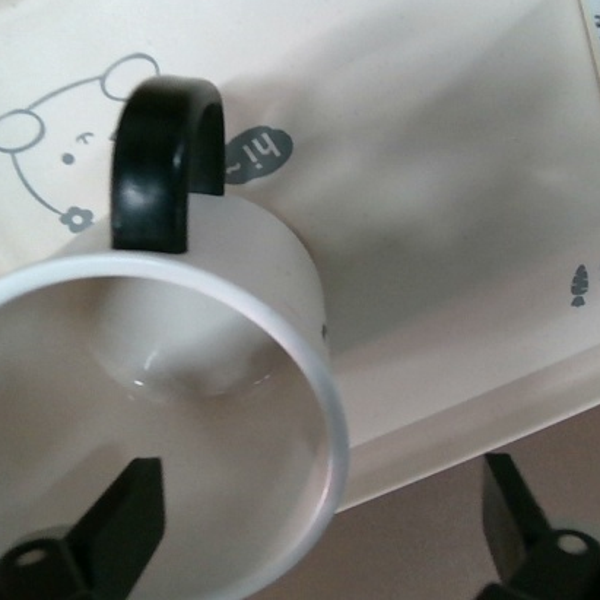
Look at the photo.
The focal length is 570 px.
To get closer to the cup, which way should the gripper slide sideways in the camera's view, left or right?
Left.
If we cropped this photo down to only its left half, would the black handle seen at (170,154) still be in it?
Yes.
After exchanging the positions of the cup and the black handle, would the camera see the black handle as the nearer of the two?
No.
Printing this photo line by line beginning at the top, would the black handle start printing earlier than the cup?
Yes.
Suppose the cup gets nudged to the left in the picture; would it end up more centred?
No.
